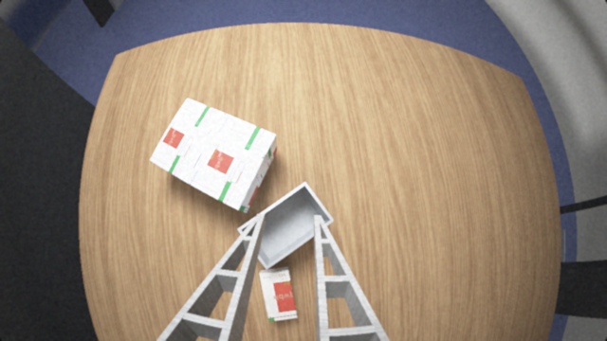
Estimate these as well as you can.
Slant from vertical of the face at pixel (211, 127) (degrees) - 90°
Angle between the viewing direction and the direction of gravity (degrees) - 15°
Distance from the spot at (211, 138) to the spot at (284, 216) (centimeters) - 10.7 centimetres
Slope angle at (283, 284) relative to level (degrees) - 0°
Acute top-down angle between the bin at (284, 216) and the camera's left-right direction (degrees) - 36°
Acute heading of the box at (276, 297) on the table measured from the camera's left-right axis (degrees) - 81°
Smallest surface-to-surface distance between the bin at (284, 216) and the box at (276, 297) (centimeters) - 0.8 centimetres
